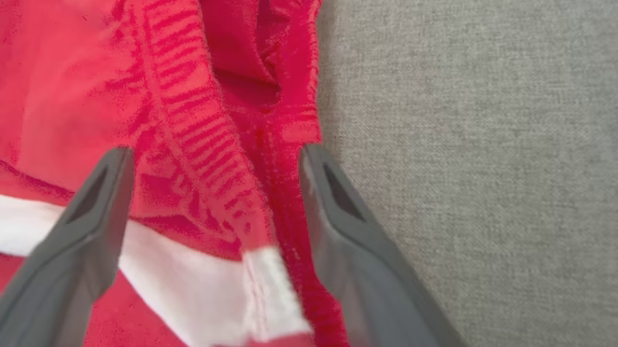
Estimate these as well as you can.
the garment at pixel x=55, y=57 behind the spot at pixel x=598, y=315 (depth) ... 32 millimetres
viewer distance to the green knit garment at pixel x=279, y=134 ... Not in this picture
